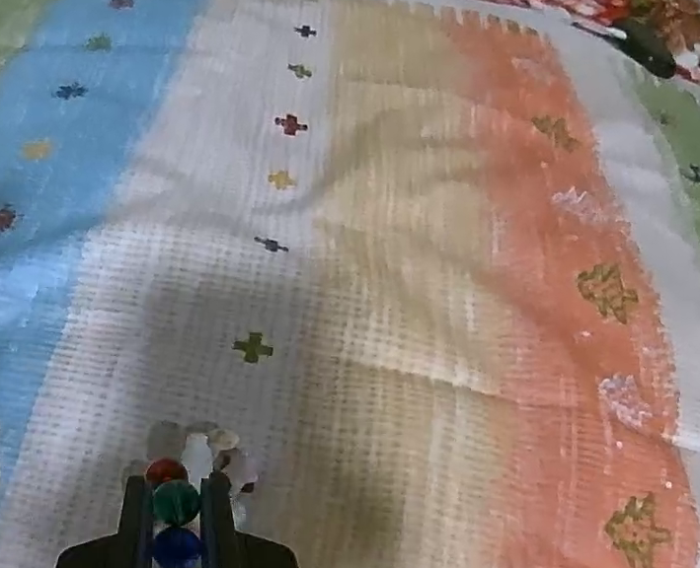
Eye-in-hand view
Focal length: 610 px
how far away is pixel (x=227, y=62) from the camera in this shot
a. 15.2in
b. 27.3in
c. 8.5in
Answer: a
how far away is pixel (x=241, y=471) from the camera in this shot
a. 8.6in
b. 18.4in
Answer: a
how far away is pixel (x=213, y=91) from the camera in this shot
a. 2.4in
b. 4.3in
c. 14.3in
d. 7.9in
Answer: c
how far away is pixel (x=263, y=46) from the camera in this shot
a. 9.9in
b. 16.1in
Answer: b
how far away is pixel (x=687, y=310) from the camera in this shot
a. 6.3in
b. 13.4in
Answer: b
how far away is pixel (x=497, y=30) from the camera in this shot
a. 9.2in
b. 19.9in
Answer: b
